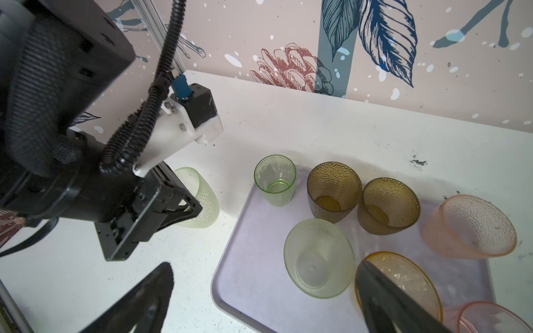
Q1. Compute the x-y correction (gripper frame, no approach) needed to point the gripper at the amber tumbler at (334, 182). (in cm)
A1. Right by 12.3 cm; down by 8.8 cm

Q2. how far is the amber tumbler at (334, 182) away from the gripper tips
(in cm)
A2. Approx. 26.4 cm

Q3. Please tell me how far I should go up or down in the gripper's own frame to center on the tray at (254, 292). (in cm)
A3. Down by 22.4 cm

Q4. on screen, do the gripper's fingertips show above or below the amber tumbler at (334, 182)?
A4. Below

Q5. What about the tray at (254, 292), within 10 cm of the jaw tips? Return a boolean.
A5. False

